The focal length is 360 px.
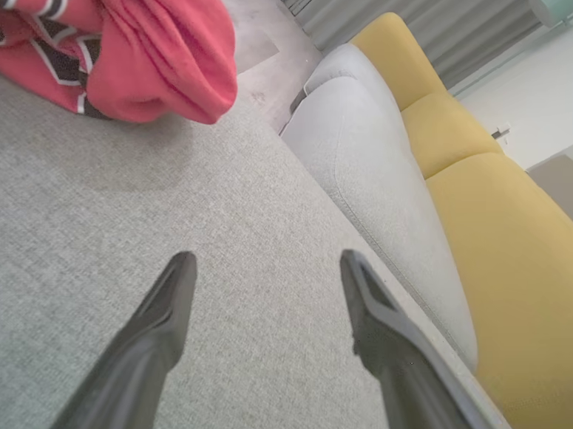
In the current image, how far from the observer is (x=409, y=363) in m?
0.07

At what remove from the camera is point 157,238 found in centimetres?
17.2

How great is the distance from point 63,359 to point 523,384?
2.953ft

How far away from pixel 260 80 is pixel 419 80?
148.0 centimetres

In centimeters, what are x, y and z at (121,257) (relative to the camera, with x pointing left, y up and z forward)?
(7.1, -1.8, 15.2)

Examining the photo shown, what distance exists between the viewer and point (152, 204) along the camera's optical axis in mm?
180

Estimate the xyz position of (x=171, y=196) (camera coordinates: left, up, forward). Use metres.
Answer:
(0.062, 0.010, 0.194)

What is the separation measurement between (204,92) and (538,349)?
90.3cm

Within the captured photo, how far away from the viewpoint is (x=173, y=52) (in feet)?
0.50

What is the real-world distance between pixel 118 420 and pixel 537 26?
4.09 m

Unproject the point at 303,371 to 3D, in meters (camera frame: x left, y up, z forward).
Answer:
(-0.010, -0.089, 0.202)

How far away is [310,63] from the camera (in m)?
2.82

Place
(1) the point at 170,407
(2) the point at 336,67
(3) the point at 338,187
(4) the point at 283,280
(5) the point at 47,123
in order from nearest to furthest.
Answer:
(1) the point at 170,407
(5) the point at 47,123
(4) the point at 283,280
(3) the point at 338,187
(2) the point at 336,67

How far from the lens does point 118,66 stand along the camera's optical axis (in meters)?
0.16

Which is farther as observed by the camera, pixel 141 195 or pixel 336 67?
pixel 336 67

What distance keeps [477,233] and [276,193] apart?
108.4cm

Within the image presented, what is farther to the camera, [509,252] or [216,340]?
[509,252]

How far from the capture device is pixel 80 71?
0.572 ft

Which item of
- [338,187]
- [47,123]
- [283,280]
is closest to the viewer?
[47,123]

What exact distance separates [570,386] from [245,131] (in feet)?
2.65

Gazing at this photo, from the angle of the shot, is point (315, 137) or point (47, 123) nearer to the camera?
point (47, 123)

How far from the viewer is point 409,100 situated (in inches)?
106.68

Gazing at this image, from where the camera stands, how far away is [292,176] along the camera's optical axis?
0.35m
